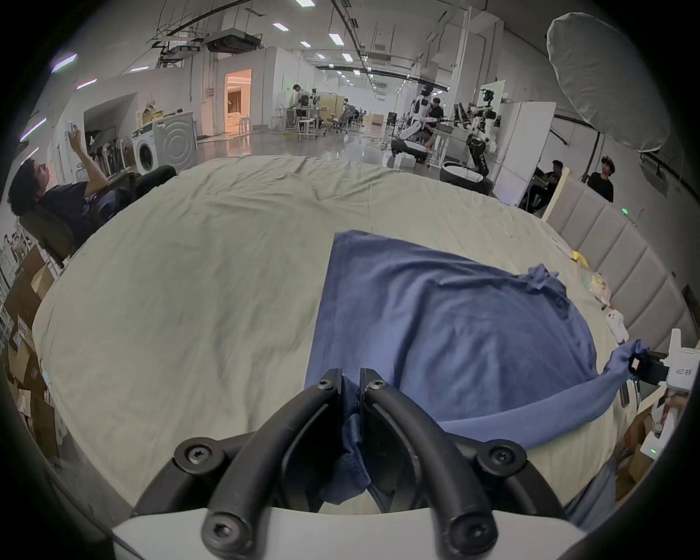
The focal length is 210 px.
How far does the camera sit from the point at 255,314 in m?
0.244

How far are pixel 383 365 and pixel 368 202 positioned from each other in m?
0.416

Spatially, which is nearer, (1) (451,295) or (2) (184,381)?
(2) (184,381)

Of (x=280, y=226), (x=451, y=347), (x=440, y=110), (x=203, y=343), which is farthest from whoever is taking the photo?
(x=440, y=110)

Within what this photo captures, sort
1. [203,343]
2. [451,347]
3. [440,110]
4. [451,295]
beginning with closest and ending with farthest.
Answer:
[203,343], [451,347], [451,295], [440,110]

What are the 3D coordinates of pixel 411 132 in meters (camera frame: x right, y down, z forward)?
(1.117, -2.720, 3.062)

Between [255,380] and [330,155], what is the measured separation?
364.0 centimetres

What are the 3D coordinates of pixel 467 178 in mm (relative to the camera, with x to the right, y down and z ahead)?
(1441, -1254, 2093)

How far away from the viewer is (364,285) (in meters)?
0.298

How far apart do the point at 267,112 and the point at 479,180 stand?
613.5 centimetres

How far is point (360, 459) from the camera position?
0.264ft

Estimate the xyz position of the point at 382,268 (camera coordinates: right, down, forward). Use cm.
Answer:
(5.2, -2.0, 32.8)

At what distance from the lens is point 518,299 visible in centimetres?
33.2

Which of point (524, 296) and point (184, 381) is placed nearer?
point (184, 381)

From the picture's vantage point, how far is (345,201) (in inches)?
19.64

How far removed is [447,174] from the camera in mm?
2254

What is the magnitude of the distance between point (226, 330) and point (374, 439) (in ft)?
0.722

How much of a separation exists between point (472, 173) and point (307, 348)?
9.306ft

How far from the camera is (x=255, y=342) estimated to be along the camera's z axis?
0.217m

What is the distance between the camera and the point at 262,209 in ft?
1.400

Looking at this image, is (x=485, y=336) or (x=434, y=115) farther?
(x=434, y=115)

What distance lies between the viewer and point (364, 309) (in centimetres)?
27.1

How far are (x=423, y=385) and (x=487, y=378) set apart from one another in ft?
0.322
